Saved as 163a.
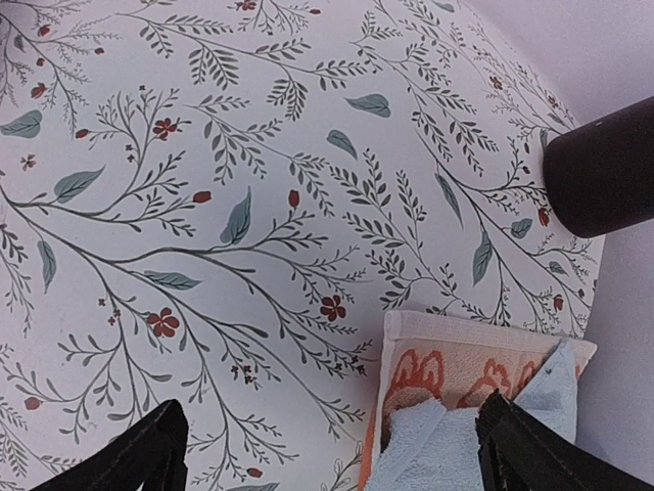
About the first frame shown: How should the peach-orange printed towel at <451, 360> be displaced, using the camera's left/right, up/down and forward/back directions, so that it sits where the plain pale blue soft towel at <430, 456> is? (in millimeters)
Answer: left by 19 millimetres, then down by 47 millimetres, then back by 34 millimetres
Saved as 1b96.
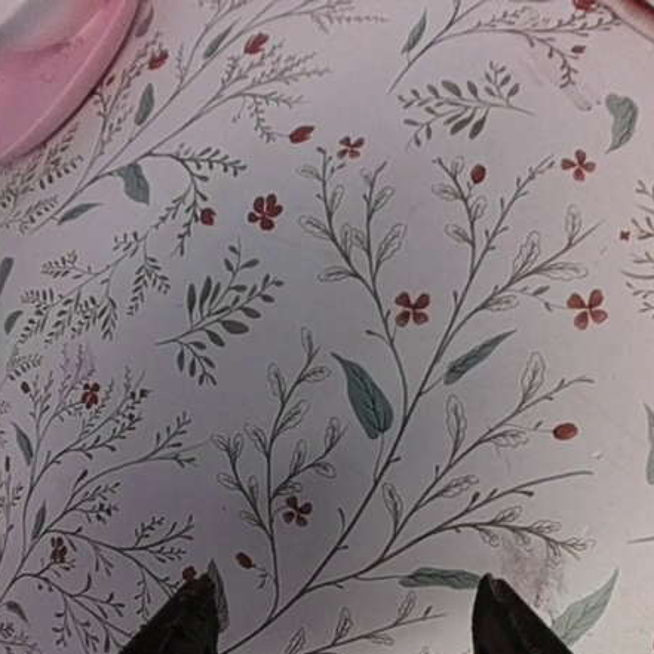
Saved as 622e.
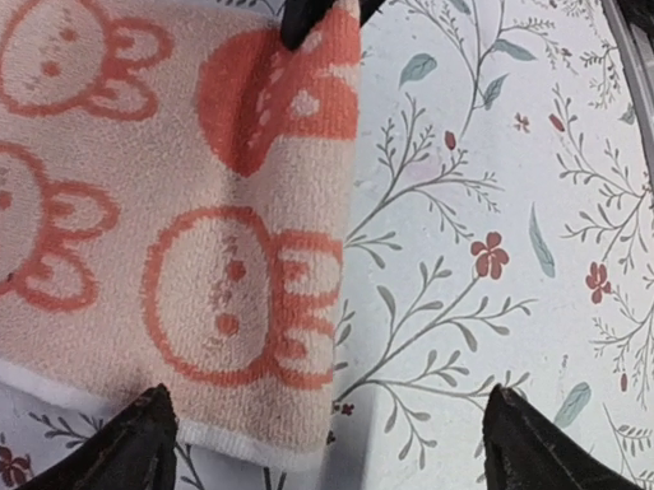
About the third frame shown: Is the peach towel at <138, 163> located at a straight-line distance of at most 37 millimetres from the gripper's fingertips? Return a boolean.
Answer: false
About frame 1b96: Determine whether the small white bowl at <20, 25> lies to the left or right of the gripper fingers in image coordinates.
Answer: left
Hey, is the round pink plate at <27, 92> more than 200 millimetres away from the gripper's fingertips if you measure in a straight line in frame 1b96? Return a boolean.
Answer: true
